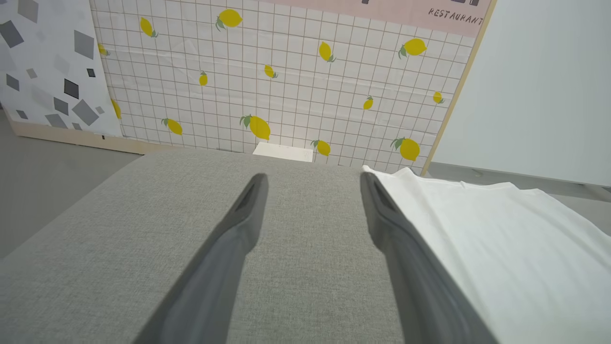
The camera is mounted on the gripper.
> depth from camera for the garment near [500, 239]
About 291 millimeters from the camera.
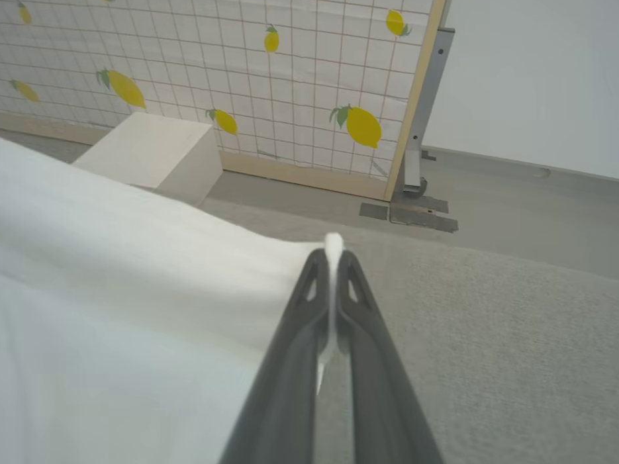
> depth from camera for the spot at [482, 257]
About 309 millimeters from the camera.
